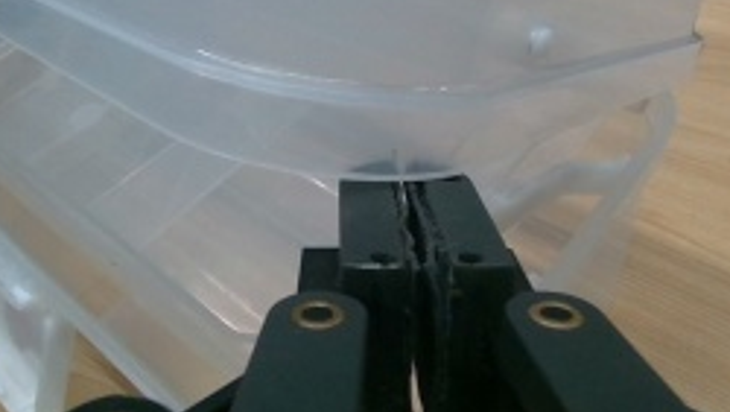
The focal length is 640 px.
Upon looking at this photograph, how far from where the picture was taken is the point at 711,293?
0.273 meters

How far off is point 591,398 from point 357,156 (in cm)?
6.7

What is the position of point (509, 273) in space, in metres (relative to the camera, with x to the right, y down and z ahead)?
(0.018, 0.008, 0.081)

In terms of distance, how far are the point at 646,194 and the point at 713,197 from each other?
0.098ft

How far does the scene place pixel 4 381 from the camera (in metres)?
0.232

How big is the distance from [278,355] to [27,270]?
174 mm

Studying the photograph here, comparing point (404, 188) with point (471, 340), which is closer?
point (471, 340)

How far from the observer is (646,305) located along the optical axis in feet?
0.899

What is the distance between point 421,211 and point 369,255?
0.061ft

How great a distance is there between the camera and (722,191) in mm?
309

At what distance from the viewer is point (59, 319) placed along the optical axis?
0.206 meters

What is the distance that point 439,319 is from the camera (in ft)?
0.271

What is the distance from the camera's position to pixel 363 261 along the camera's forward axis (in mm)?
82

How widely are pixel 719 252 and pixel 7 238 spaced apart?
29.0 cm

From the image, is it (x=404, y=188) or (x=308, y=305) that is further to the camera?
(x=404, y=188)

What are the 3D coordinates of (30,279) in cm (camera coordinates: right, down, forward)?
(-10.9, 2.4, 20.5)

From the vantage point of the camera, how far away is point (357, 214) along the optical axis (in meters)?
0.095

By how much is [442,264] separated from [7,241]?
0.623 ft

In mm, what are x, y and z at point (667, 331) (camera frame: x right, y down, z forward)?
(123, 51, 265)

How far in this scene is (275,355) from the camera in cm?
6.6
